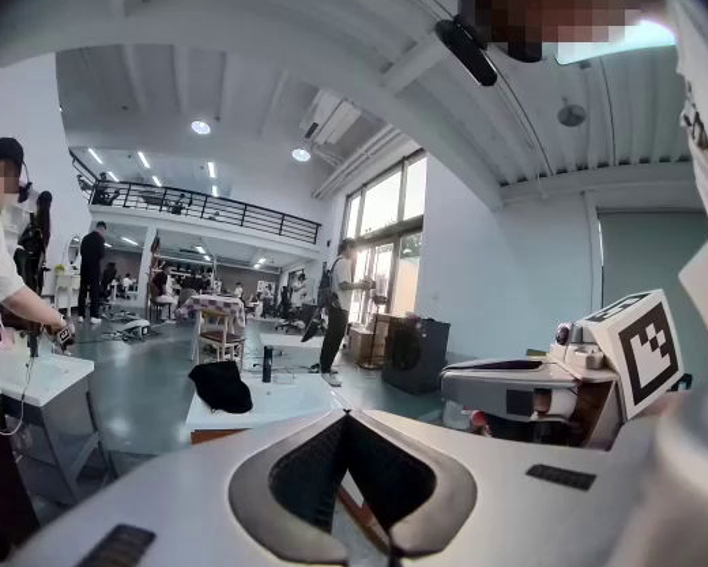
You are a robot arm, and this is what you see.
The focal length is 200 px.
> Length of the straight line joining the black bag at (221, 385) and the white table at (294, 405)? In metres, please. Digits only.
0.37
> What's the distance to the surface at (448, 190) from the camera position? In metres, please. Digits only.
2.99
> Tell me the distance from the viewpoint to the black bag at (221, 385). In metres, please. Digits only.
0.60
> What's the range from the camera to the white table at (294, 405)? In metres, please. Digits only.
0.83
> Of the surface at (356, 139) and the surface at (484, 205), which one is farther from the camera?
surface at (356, 139)
